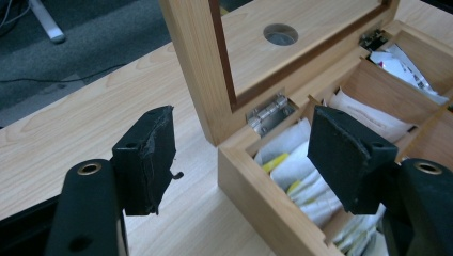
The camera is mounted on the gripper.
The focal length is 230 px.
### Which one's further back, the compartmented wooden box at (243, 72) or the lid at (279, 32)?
The lid

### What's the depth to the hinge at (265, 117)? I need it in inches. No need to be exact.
6 inches

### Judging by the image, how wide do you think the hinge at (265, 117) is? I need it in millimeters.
18 millimeters

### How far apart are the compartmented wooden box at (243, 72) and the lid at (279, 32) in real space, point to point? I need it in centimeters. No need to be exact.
10 centimeters

